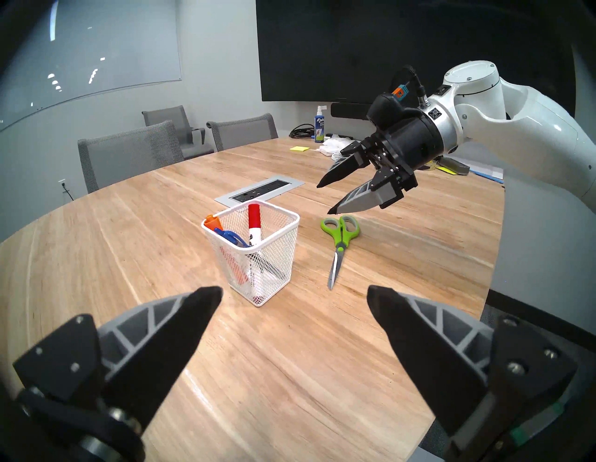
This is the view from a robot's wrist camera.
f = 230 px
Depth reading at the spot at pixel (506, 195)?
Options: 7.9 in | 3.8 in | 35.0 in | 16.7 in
35.0 in
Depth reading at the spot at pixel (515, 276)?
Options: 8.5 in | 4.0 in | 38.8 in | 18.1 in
38.8 in
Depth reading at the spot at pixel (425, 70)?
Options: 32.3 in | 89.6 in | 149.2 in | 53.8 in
32.3 in
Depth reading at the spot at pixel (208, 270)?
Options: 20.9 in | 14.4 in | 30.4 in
14.4 in
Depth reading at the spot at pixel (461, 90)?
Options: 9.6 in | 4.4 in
9.6 in
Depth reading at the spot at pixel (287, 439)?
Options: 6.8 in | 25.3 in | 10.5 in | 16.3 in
6.8 in
